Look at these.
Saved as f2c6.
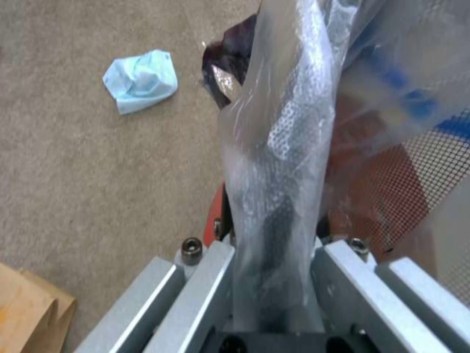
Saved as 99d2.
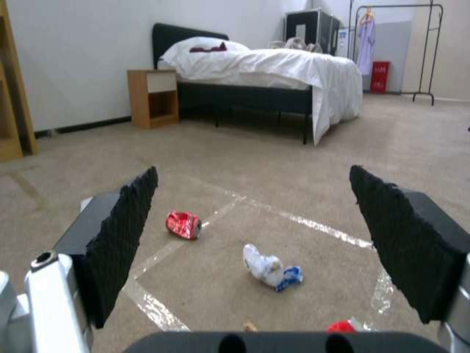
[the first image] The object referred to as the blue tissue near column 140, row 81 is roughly 123 mm long.
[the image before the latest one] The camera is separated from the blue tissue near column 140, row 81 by 405 mm.
